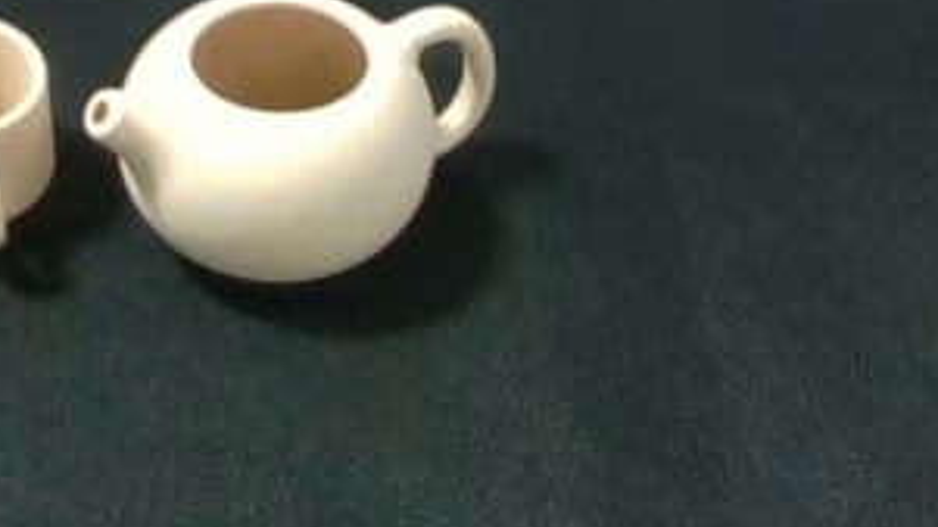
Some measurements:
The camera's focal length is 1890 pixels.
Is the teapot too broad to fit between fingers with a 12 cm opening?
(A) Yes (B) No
(B)
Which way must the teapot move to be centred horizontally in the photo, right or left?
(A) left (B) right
(B)
